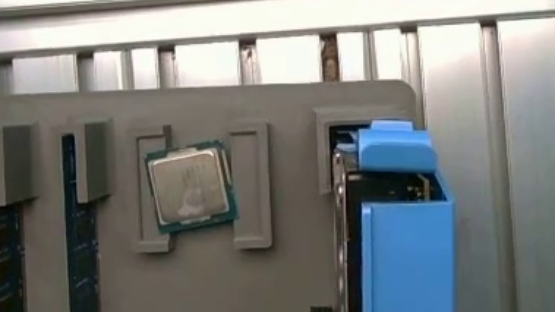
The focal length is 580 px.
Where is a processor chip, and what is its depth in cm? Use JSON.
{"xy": [189, 177], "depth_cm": 26.6}
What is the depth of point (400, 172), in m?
0.133
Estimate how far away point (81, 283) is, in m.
0.260
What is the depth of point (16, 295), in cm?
26.7
